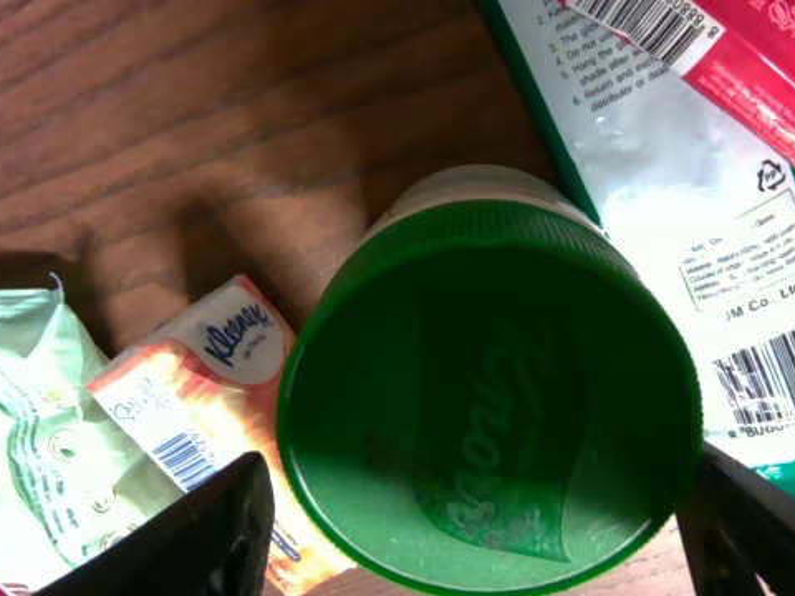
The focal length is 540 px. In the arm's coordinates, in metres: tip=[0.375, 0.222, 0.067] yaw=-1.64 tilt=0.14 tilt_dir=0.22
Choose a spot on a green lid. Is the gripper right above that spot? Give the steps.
Green lid: at (489, 406)
Spot straight below the gripper: (458, 491)
Offset right in the picture ≈ 0.006 m
Offset up in the picture ≈ 0.019 m
Picture right, in the arm's axes = (cos(yaw), sin(yaw)) = (cos(-1.64), sin(-1.64)) = (-0.069, -0.998)
Picture up, in the arm's axes = (-sin(yaw), cos(yaw)) = (0.998, -0.069)
Move = offset right × picture right + offset up × picture up = 0.006 × (-0.069, -0.998) + 0.019 × (0.998, -0.069) = (0.019, -0.007) m
Goal = tip + move = (0.375, 0.222) + (0.019, -0.007) = (0.394, 0.215) m
Length of the move = √(0.019² + (-0.007)²) = 0.02025 m
Lined up (within 0.02 m)? 0.02025 ≥ 0.02, so no
